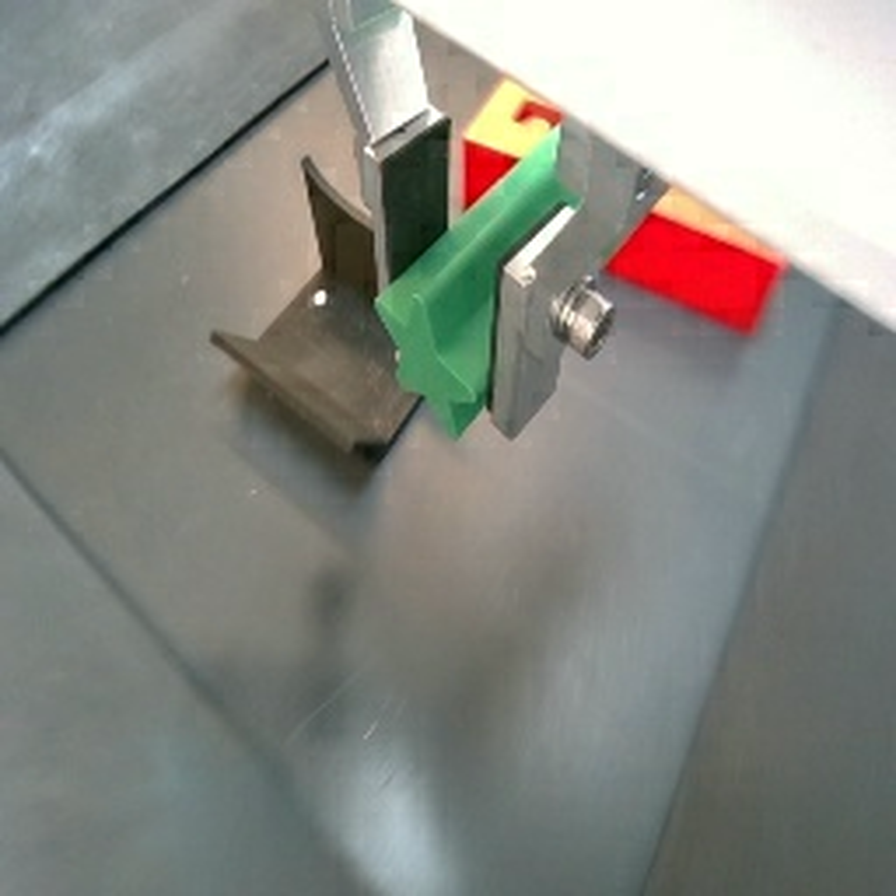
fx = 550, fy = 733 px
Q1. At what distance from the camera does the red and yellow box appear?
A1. 36.7 centimeters

